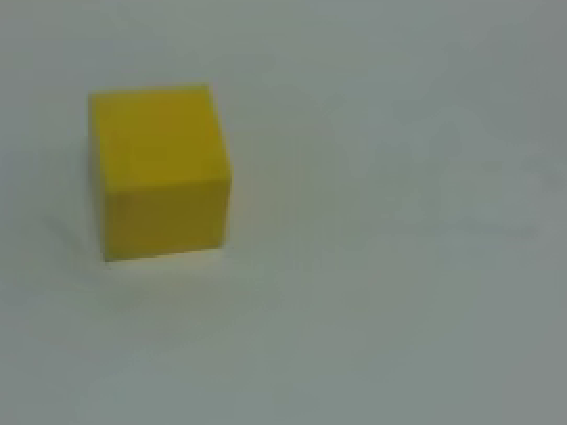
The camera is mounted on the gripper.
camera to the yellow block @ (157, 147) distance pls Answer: The yellow block @ (157, 147) sits about 38.3 centimetres away.
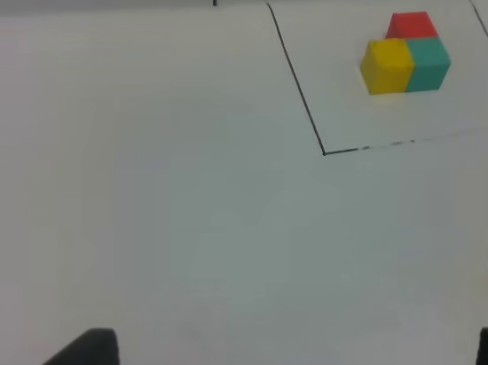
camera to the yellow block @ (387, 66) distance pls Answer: The yellow block @ (387, 66) sits about 51.7 centimetres away.
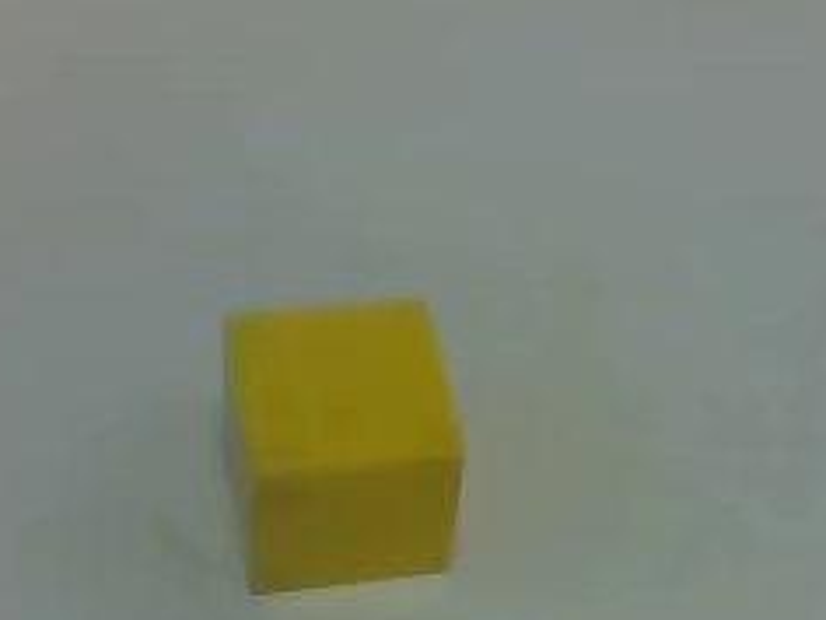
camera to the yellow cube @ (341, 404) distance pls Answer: The yellow cube @ (341, 404) sits about 38.3 centimetres away.
